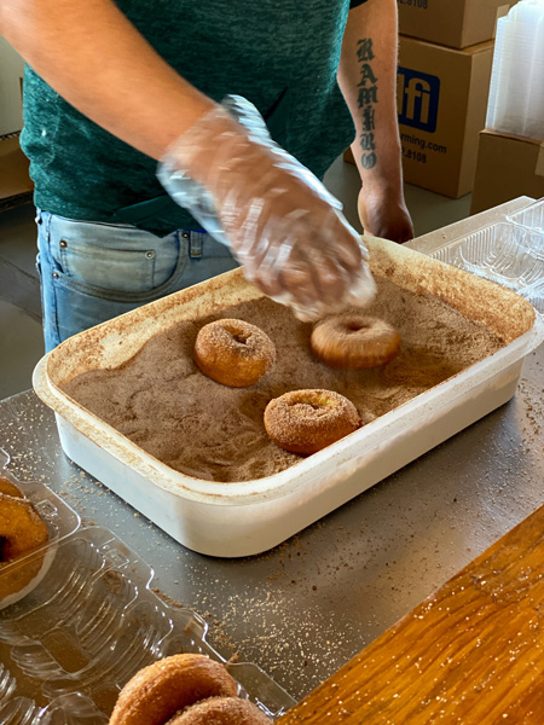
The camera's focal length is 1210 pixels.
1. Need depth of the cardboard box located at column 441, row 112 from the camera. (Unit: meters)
roughly 2.71 m
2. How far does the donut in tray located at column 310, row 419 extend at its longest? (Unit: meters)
roughly 0.09 m
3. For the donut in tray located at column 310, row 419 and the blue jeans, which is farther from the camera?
the blue jeans
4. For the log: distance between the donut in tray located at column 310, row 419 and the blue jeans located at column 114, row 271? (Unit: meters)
roughly 0.34 m
